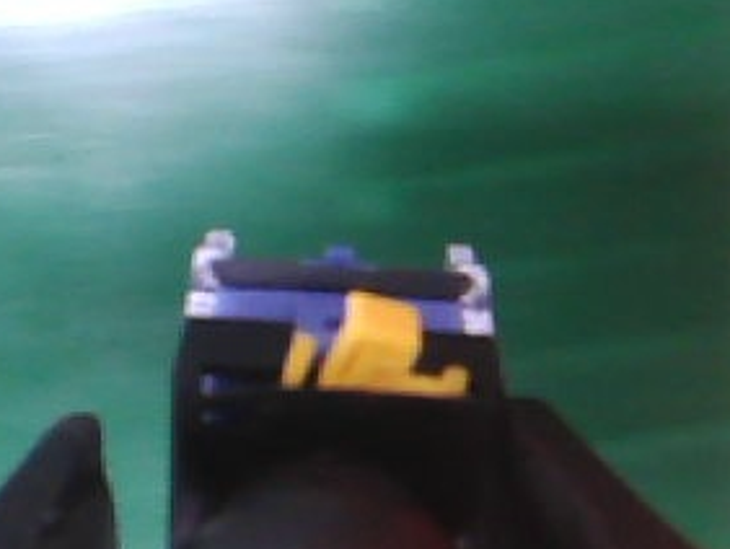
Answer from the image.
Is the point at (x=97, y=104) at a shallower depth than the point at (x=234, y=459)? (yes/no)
no
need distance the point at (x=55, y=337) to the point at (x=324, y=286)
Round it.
9 cm
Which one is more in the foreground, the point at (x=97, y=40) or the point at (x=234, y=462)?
the point at (x=234, y=462)
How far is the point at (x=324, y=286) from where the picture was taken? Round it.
13 cm
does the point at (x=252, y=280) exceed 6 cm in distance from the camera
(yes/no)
yes
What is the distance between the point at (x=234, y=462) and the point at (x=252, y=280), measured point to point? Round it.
2 cm
